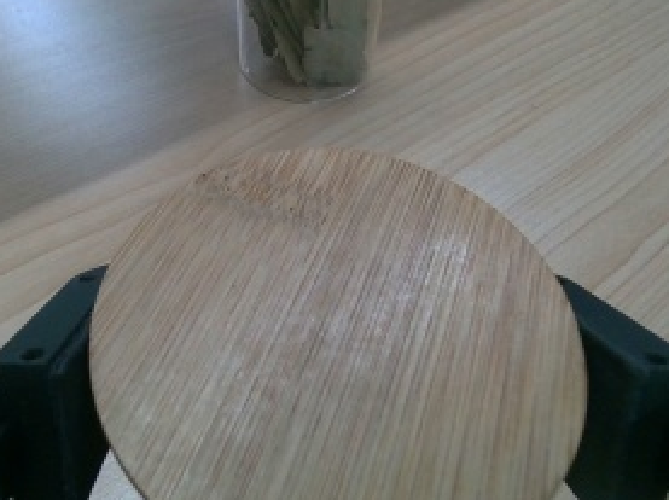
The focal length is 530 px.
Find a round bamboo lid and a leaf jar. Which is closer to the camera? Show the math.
Round bamboo lid: pixel (339, 373), depth ≈ 5.9 cm
Leaf jar: pixel (307, 13), depth ≈ 20.8 cm
Comparison: 5.9 < 20.8
Closer to the camera: round bamboo lid
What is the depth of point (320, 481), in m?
0.053
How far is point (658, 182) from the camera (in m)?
0.208
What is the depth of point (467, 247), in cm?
6.9
